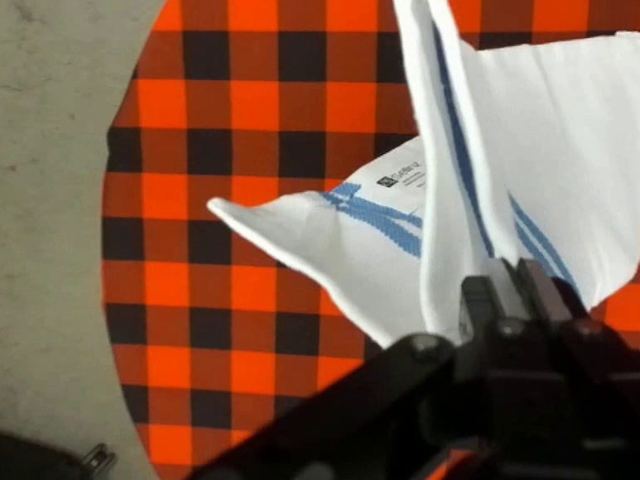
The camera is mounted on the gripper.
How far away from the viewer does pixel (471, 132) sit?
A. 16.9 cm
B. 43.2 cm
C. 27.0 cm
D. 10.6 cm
A.
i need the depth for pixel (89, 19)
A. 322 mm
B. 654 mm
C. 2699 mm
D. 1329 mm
D.
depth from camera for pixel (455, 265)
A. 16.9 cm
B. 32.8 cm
A.
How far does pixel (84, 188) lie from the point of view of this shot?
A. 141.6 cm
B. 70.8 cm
A.
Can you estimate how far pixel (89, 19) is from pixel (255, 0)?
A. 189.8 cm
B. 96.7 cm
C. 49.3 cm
B.
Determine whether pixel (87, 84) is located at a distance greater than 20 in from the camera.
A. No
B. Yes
B.
